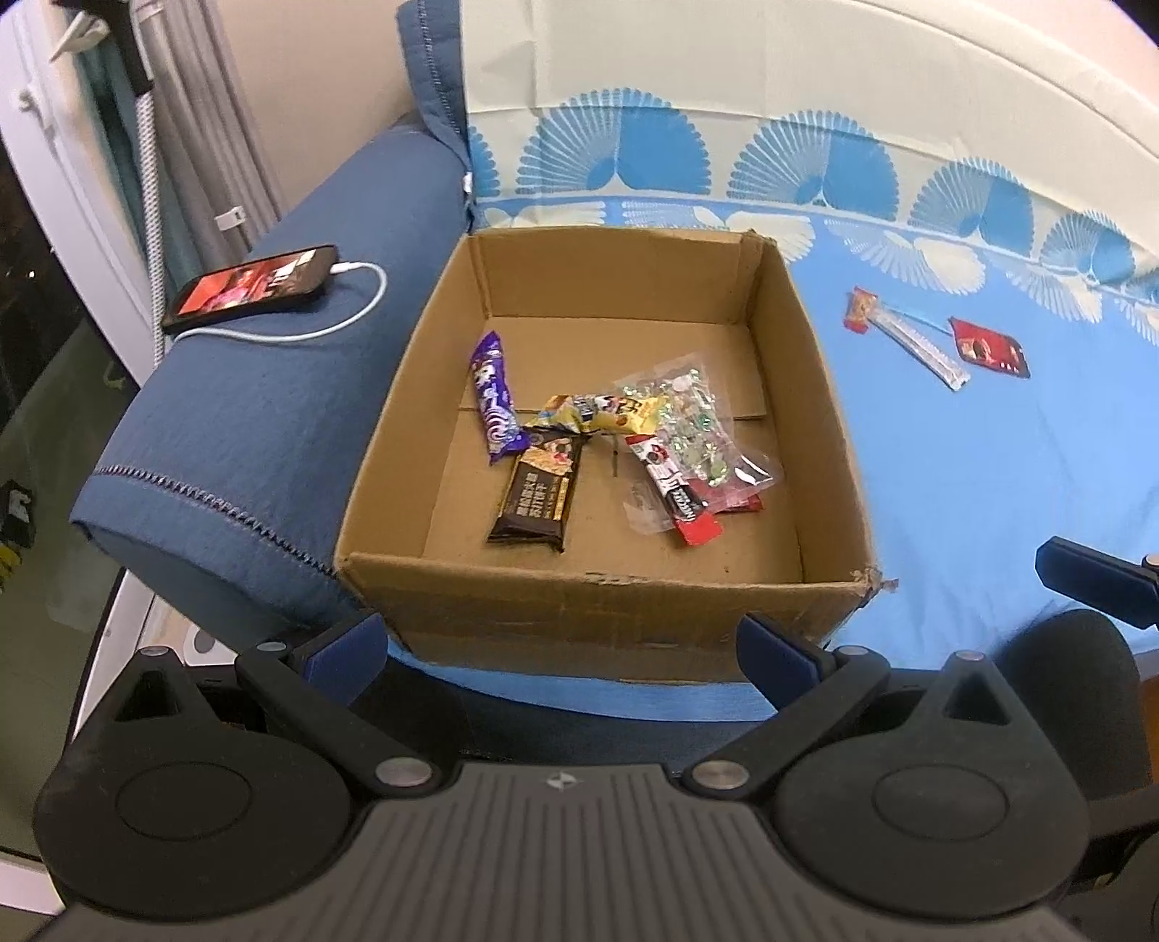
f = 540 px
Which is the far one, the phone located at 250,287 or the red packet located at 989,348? red packet
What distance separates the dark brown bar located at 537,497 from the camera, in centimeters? 37.7
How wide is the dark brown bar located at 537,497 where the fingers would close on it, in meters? 0.045
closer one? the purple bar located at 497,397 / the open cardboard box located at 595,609 open cardboard box
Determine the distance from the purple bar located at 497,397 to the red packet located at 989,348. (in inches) 23.4
